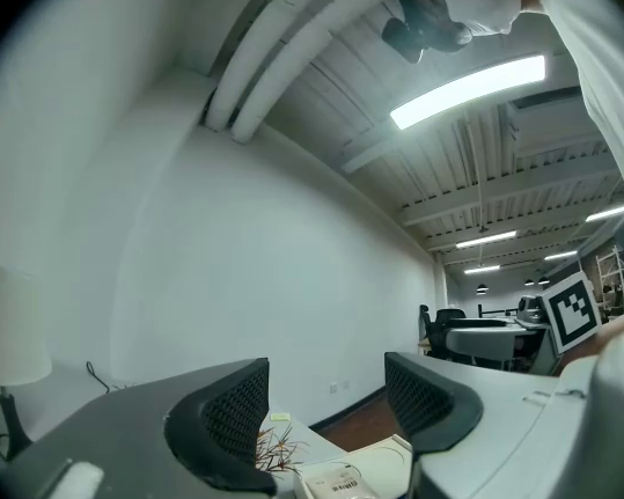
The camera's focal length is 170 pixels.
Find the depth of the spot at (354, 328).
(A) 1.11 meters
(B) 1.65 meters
B
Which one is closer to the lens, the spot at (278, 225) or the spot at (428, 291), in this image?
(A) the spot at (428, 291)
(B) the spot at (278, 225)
B
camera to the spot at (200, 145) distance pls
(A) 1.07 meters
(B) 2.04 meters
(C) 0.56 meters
A
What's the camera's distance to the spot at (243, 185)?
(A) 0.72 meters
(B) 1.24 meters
B
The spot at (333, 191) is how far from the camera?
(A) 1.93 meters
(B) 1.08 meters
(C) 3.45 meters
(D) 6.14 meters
A
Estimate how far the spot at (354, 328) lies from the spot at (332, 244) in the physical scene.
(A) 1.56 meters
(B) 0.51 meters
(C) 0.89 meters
C
